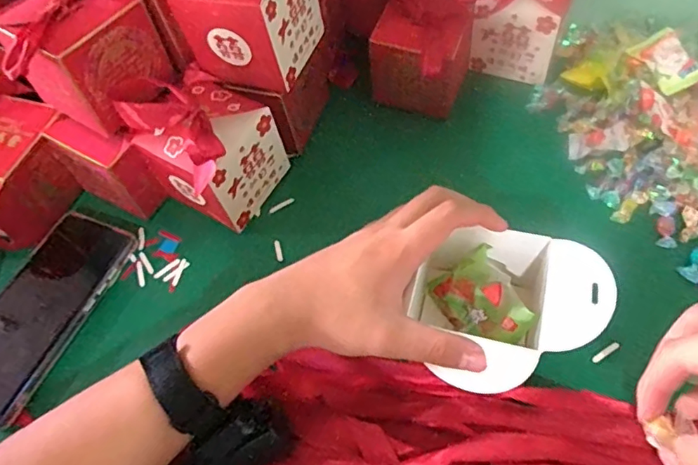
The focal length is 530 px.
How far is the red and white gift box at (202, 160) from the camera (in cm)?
45.5
